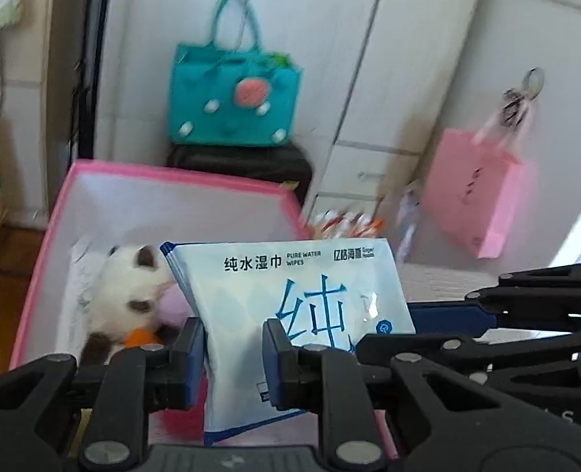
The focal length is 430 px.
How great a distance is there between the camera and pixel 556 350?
0.128m

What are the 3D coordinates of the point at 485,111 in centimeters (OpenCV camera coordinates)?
(58.8, -36.1, 114.7)

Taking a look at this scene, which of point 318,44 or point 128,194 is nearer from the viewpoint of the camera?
point 128,194

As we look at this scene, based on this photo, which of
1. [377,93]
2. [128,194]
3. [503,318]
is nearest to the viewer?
[503,318]

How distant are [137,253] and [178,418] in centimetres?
13.3

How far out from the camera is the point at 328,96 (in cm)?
119.7

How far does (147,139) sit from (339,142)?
575mm

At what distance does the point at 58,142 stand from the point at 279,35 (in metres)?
0.767

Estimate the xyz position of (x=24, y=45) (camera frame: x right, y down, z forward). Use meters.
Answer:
(-0.713, -0.529, 0.928)

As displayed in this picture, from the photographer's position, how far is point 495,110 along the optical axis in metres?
1.100

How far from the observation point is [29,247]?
1.227m

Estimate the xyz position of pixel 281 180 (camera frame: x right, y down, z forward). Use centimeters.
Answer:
(-2.1, -13.6, 105.4)

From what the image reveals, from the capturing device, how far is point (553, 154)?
0.898 m

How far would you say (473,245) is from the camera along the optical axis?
1.057 m

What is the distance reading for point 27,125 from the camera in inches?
42.24

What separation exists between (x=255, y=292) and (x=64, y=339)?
0.232m

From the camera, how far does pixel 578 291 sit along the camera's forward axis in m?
0.167

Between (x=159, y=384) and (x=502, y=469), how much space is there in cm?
8.0

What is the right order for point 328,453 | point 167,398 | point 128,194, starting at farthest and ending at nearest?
point 128,194
point 167,398
point 328,453

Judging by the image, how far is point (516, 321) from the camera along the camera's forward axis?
0.624ft

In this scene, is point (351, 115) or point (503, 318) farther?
point (351, 115)

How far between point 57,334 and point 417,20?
47.83 inches

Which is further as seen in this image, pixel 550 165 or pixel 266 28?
pixel 266 28
